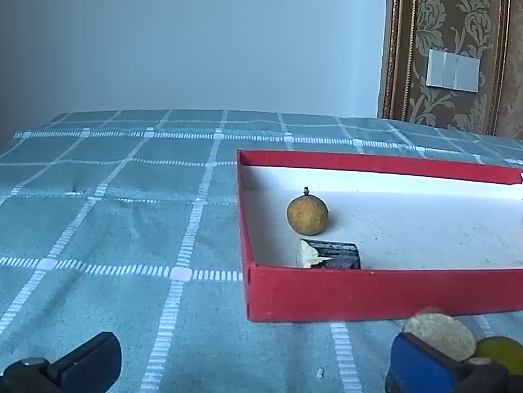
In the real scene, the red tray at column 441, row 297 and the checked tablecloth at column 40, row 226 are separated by 11.1 in, point to point.
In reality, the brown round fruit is 1.2 in wide.
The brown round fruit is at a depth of 11.4 in.
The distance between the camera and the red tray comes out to 8.5 in.
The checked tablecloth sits 11.8 in from the camera.
